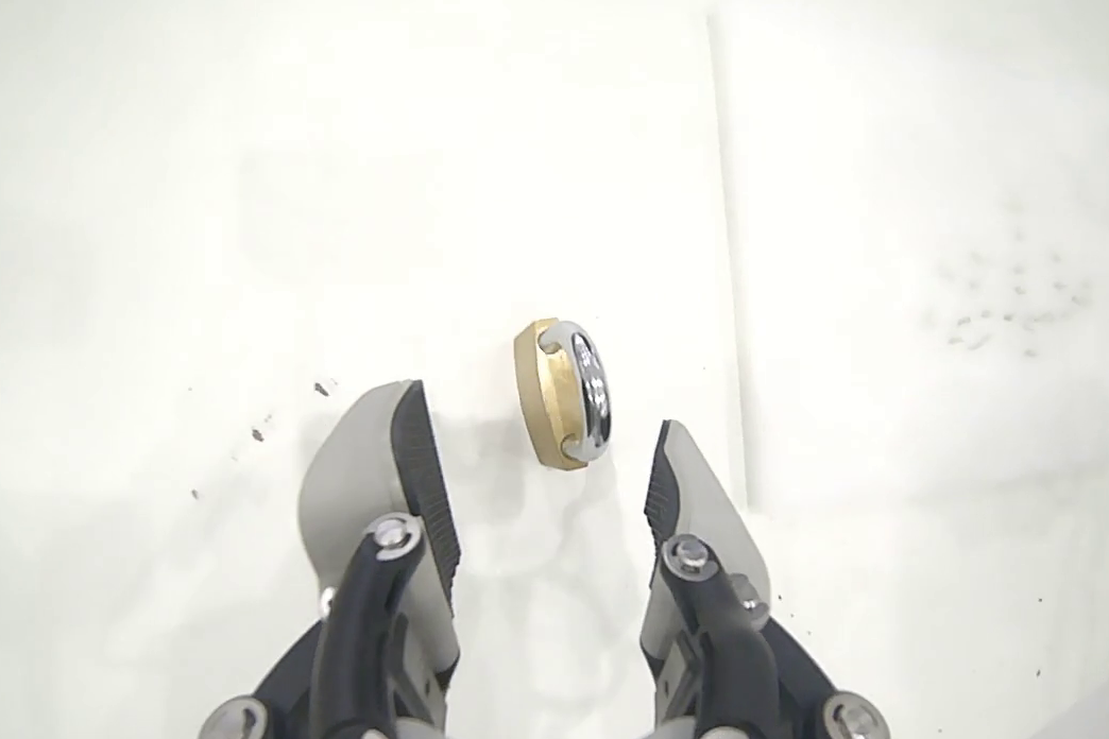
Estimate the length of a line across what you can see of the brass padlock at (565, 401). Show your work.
Actual size ~ 4.3 cm
Endpoints: (551, 318), (577, 468)
Size in the image = sqrt((577 - 551)**2 + (468 - 318)**2) = 152 px
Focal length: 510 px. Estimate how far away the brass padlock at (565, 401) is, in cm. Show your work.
Distance from the camera = focal length * actual size / size in the image = 510 * 4.3 / 152 = 14.4 cm
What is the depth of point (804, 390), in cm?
20.1
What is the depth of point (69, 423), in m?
0.141
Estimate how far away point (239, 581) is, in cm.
15.4
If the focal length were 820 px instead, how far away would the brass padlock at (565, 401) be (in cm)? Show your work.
Distance from the camera = focal length * actual size / size in the image = 820 * 4.3 / 152 = 23.2 cm
